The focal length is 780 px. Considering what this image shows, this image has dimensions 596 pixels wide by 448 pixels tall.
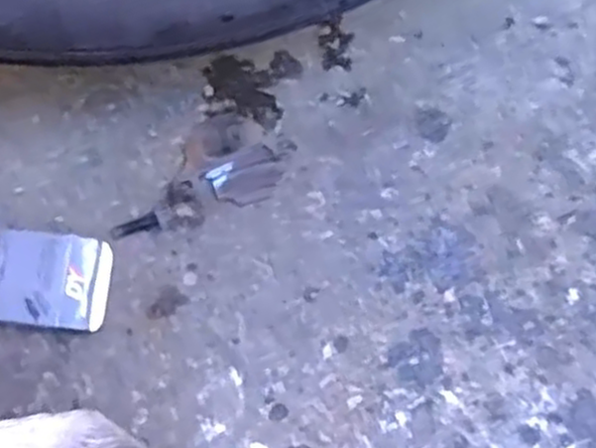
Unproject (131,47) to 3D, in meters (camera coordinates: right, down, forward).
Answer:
(-0.089, -0.094, 0.403)

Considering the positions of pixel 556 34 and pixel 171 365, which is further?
pixel 556 34

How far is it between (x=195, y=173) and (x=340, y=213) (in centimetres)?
9.6

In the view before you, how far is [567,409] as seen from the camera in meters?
0.471

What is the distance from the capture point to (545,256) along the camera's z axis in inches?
19.48

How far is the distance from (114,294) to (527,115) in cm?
29.1

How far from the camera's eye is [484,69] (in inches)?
20.82

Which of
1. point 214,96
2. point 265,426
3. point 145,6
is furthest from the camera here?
point 214,96

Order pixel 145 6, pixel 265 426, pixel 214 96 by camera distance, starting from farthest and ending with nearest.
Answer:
pixel 214 96, pixel 265 426, pixel 145 6

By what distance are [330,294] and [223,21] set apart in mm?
180

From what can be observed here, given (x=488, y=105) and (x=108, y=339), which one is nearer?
(x=108, y=339)

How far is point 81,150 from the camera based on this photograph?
50.3 centimetres

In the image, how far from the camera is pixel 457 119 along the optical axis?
1.700 ft

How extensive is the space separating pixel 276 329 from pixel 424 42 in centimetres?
22.1

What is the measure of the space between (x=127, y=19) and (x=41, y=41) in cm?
4.7

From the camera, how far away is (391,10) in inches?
21.06

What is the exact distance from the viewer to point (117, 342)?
1.549ft

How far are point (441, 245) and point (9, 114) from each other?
11.68 inches

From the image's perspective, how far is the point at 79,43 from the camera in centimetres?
39.6

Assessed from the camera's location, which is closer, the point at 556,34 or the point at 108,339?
the point at 108,339

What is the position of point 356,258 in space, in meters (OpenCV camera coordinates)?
(0.036, 0.021, 0.491)

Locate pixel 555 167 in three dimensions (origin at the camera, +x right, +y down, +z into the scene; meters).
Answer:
(0.165, -0.037, 0.511)

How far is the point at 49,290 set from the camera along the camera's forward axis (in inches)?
17.92
